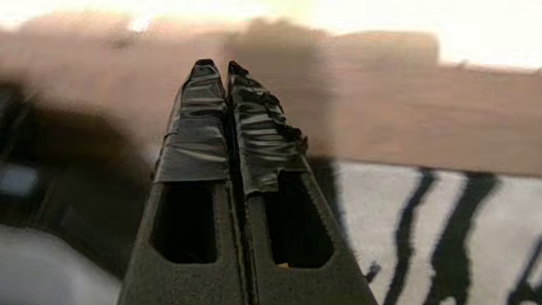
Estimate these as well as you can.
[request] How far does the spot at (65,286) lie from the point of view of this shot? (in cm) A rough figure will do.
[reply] 45 cm
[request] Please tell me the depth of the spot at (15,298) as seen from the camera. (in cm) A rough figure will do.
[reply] 46 cm
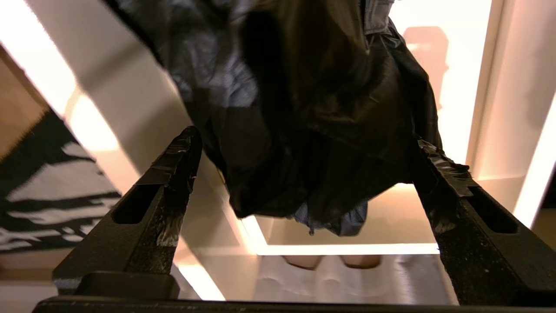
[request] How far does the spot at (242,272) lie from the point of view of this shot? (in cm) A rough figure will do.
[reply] 22 cm
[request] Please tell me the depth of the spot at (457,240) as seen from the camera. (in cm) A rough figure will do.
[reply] 9 cm
